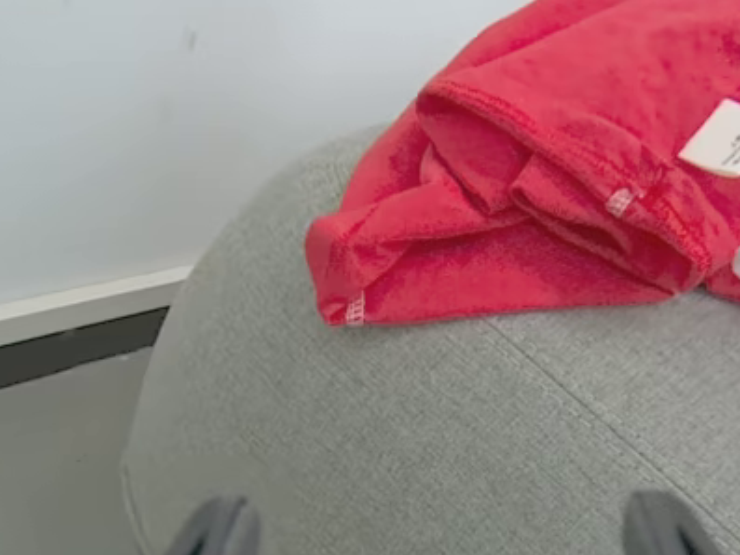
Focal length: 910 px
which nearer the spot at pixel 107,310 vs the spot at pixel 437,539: The spot at pixel 437,539.
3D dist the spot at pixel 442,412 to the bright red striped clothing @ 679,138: 13 cm.
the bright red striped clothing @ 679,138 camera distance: 33 cm.
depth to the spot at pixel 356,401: 35 cm.
